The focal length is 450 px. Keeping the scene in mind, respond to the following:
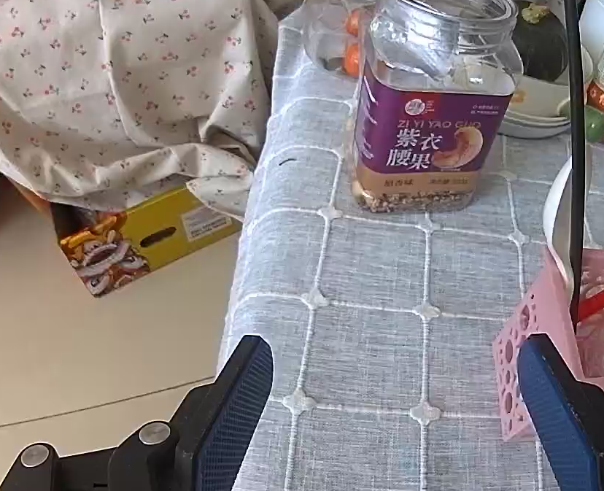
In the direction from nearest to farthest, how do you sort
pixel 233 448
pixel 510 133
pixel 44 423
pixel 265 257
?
pixel 233 448 → pixel 265 257 → pixel 510 133 → pixel 44 423

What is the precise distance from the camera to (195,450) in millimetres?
77

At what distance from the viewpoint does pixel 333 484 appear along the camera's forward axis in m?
0.220

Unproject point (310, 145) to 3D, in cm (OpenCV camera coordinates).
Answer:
(0.6, -8.5, 37.6)

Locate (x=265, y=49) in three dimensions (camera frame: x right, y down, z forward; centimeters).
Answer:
(-5.4, -24.0, 51.9)

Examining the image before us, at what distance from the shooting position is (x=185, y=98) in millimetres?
537

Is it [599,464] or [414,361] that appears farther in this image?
[414,361]

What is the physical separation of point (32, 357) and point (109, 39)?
46.8 centimetres

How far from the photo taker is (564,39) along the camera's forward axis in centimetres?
33.9

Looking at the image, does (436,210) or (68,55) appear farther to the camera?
(68,55)

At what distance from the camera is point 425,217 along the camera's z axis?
0.331m

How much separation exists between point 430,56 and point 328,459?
0.235m

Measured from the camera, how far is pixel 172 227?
25.02 inches

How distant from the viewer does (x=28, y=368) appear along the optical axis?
1.893 feet

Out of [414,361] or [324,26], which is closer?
[414,361]

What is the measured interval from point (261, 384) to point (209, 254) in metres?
0.603

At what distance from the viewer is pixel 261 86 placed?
1.725 ft

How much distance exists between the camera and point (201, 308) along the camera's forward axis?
0.646 metres

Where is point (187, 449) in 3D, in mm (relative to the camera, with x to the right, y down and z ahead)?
(-23, 38, 78)

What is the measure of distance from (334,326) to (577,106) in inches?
7.58

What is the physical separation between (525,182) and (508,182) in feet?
0.057

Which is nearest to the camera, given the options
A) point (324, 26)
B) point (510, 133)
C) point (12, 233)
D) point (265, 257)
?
point (265, 257)

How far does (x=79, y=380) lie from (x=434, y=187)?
0.551 meters
